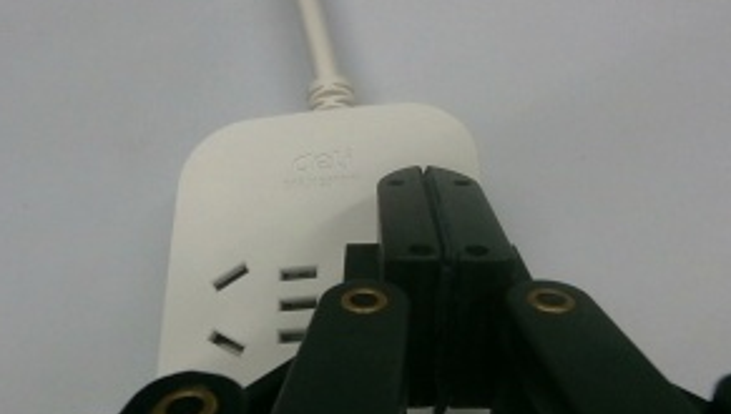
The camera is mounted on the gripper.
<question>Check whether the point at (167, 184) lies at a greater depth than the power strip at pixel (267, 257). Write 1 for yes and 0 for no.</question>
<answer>1</answer>
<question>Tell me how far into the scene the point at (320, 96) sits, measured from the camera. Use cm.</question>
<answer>Its depth is about 15.5cm.</answer>
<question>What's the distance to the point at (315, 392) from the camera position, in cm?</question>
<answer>Maybe 6.0cm.</answer>
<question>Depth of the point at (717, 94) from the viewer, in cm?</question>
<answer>It's about 15.4cm away.</answer>
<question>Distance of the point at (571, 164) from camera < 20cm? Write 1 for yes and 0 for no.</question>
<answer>1</answer>
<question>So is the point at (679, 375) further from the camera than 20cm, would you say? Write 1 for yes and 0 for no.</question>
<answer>0</answer>
